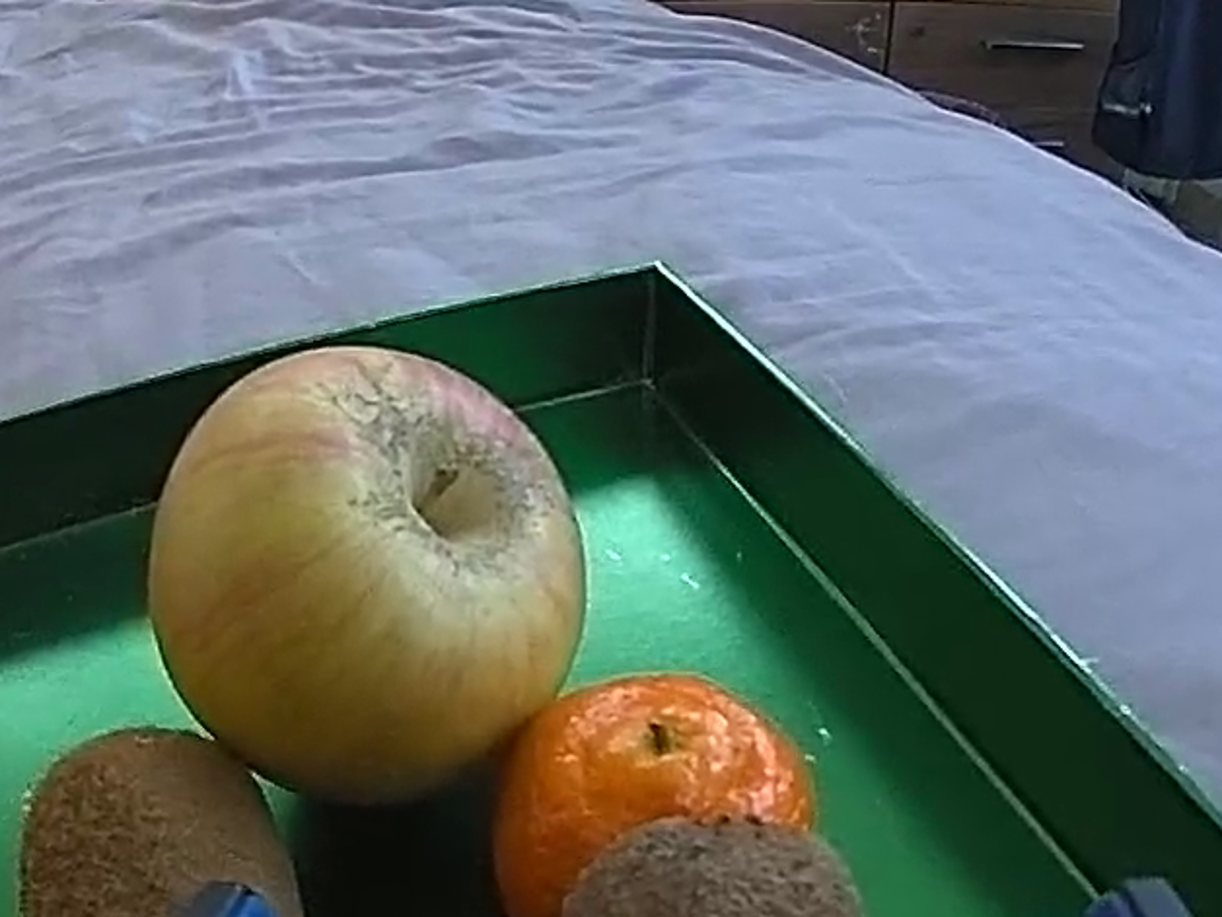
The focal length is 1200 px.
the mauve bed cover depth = 529 millimetres.
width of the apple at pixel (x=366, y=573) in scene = 65 millimetres.
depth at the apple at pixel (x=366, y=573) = 153 millimetres.
